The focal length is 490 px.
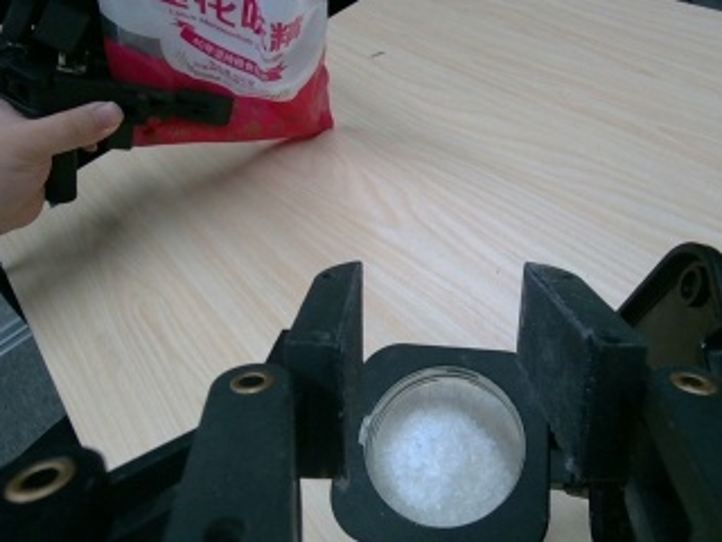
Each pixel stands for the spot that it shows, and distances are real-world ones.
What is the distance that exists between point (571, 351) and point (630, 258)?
25.0 cm

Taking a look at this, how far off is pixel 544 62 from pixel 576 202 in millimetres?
171

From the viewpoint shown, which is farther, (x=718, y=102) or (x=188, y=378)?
(x=718, y=102)

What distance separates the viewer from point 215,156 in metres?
0.45

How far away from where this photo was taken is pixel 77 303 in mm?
375

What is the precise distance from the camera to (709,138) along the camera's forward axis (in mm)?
329

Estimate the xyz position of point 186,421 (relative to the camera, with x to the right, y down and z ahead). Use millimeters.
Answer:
(-102, 88, 297)

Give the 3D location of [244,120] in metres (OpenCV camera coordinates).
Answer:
(-0.088, -0.115, 0.383)

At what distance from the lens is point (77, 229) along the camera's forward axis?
1.407ft

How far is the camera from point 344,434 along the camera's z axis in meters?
0.08

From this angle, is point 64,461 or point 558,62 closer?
point 64,461

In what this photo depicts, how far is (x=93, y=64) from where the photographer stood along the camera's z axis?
326 mm

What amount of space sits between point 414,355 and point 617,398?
0.13 meters

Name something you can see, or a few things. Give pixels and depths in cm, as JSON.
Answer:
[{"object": "jar", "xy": [443, 450], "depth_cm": 18.2}]

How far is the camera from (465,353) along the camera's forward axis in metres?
0.19

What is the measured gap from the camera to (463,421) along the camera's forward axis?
0.19 meters

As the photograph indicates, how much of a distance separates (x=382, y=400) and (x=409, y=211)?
19.2 cm
